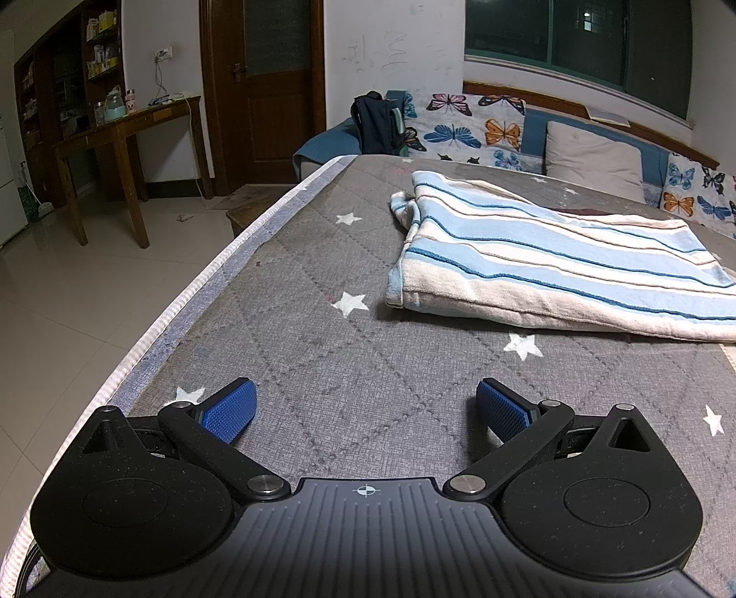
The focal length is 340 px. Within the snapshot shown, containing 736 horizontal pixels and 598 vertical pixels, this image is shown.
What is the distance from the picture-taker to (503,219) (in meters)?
0.274

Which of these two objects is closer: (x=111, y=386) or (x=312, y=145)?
(x=111, y=386)

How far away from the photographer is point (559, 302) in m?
0.187

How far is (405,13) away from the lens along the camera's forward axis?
137.8 centimetres

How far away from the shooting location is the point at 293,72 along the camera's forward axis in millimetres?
1878

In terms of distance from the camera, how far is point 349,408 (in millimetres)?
157

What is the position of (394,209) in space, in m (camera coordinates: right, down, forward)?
(0.026, -0.089, 0.319)

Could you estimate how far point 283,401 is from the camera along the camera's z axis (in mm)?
159

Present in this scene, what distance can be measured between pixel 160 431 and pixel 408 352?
0.432 ft

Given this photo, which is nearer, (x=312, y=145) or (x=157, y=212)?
(x=312, y=145)

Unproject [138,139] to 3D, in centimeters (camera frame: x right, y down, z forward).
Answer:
(-182.1, -131.3, 207.2)

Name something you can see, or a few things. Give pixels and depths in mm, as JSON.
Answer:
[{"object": "grey star-patterned table cover", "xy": [322, 349], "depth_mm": 187}, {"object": "wooden desk", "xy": [124, 138], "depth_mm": 1353}, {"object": "folded blue-and-white striped cloth", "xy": [552, 262], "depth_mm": 233}]

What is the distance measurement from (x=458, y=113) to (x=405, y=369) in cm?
163.7

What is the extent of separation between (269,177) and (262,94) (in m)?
0.643

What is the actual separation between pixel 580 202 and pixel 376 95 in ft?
3.496

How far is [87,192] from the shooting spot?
2607mm

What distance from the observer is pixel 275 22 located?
167.2 cm

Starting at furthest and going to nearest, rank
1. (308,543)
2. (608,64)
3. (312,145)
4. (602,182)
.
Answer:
(608,64), (602,182), (312,145), (308,543)
